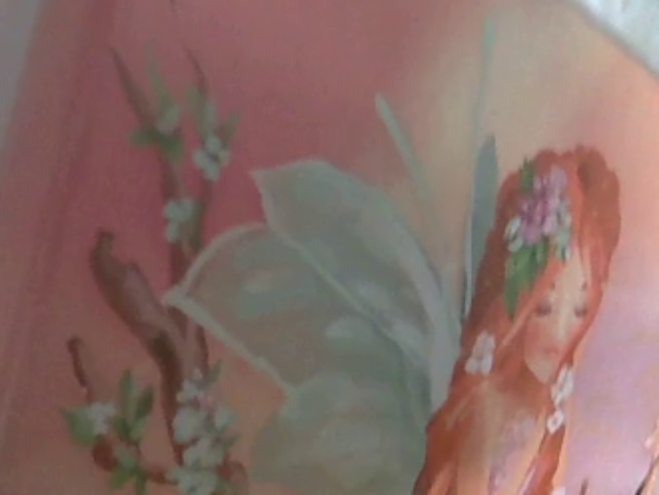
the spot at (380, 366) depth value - 8.9 cm.
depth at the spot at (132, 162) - 6.6 cm.
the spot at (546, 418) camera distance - 11.6 cm.
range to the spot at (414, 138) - 8.7 cm.
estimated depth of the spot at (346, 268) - 8.3 cm.
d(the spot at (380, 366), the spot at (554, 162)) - 3.8 cm.
